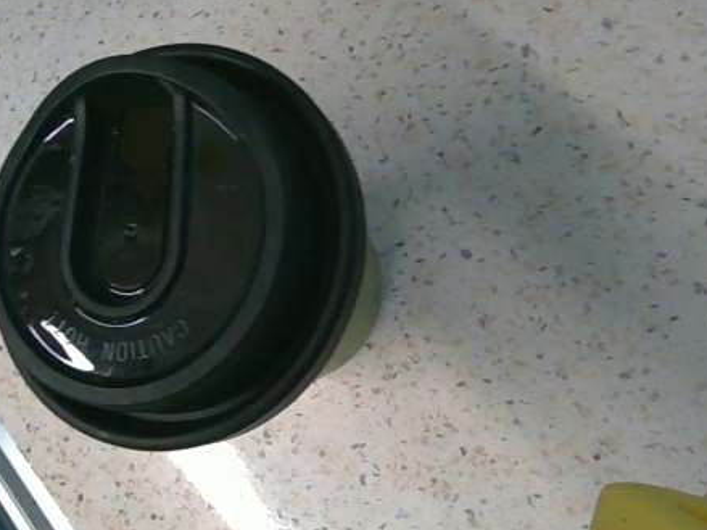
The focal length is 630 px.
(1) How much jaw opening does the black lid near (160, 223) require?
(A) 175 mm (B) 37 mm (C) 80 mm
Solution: (C)
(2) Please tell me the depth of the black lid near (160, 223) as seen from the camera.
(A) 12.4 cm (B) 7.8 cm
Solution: (A)
